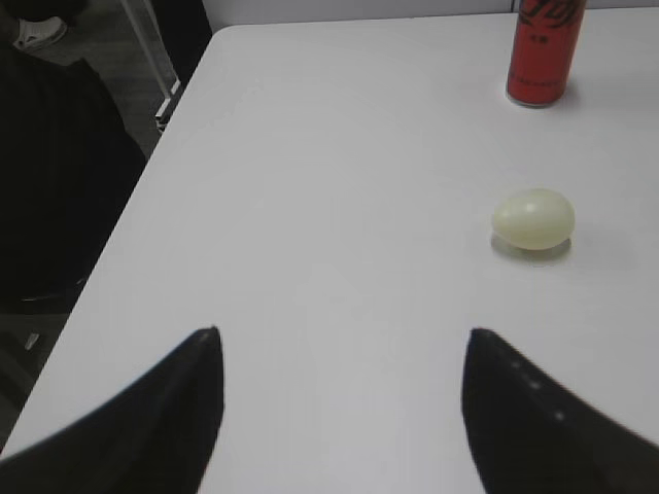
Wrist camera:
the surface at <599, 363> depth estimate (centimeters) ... 33
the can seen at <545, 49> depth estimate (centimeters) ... 44
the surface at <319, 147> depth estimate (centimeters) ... 48
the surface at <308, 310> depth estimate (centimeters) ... 37
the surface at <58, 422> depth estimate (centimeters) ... 34
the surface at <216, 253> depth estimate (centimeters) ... 41
